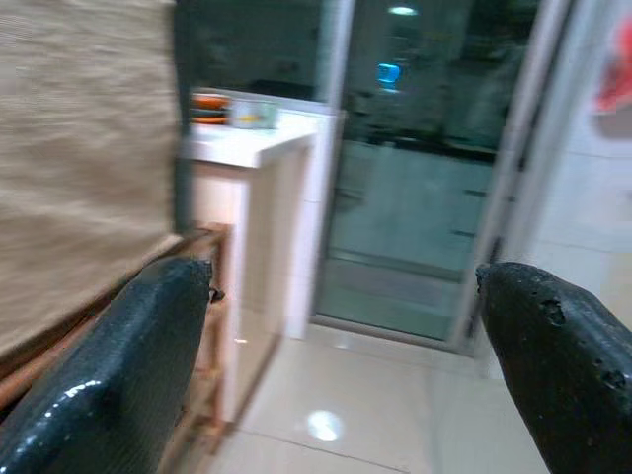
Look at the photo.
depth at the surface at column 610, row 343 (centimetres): 6.3
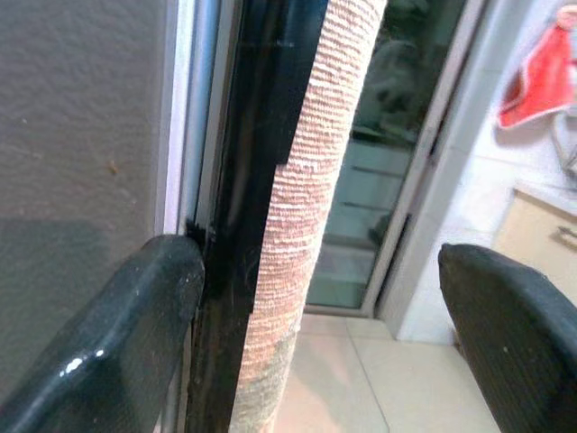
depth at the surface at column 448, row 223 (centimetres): 113.0
